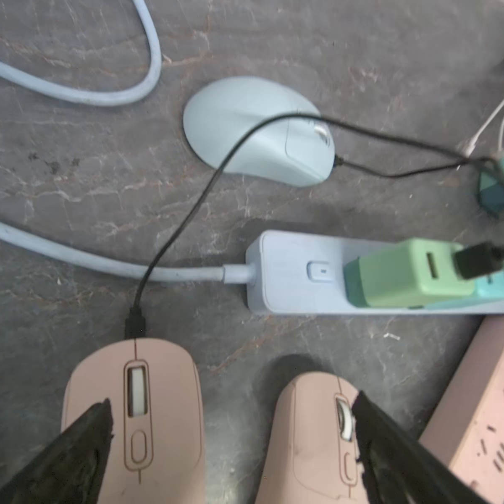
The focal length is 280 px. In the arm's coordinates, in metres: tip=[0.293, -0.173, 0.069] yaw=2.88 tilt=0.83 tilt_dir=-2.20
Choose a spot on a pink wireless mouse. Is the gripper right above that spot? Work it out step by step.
Pink wireless mouse: pixel (157, 384)
Where the gripper would land: (199, 394)
Offset right in the picture ≈ -0.019 m
Offset up in the picture ≈ 0.005 m
Picture right, in the arm's axes = (cos(yaw), sin(yaw)) = (cos(2.88), sin(2.88)) = (-0.966, 0.259)
Picture up, in the arm's axes = (-sin(yaw), cos(yaw)) = (-0.259, -0.966)
Move = offset right · picture right + offset up · picture up = -0.019 · (-0.966, 0.259) + 0.005 · (-0.259, -0.966) = (0.017, -0.010) m
New position = tip + move = (0.293, -0.173) + (0.017, -0.010) = (0.310, -0.183) m
Length of the move = √(0.017² + (-0.010)²) = 0.01972 m
Lined up (within 0.02 m)? 0.01972 < 0.02, so yes
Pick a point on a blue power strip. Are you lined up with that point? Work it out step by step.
Blue power strip: pixel (293, 279)
Where the gripper would land: (199, 394)
Offset right in the picture ≈ 0.052 m
Offset up in the picture ≈ 0.053 m
Picture right, in the arm's axes = (cos(yaw), sin(yaw)) = (cos(2.88), sin(2.88)) = (-0.966, 0.259)
Picture up, in the arm's axes = (-sin(yaw), cos(yaw)) = (-0.259, -0.966)
Move = offset right · picture right + offset up · picture up = 0.052 · (-0.966, 0.259) + 0.053 · (-0.259, -0.966) = (-0.064, -0.038) m
New position = tip + move = (0.293, -0.173) + (-0.064, -0.038) = (0.229, -0.211) m
Length of the move = √((-0.064)² + (-0.038)²) = 0.074 m
Lined up (within 0.02 m)? 0.074 ≥ 0.02, so no
